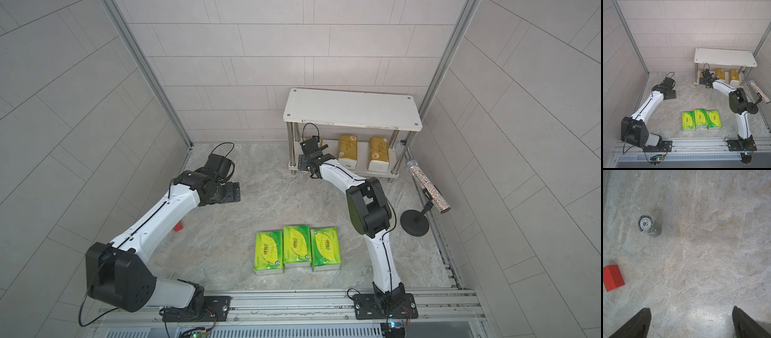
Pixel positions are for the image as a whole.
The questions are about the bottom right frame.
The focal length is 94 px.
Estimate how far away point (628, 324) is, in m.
0.068
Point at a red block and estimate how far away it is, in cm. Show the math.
Position in the image: (611, 277)
Edge pixels: (607, 265), (616, 288)
Apparent span = √((616 - 607)² + (288 - 265)²) = 25 px
Real span ≈ 5.8 cm
Distance = focal length · real span / apparent span = 94 · 5.8 / 25 = 21.8 cm
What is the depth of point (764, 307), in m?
0.230
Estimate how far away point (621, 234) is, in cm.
26.2
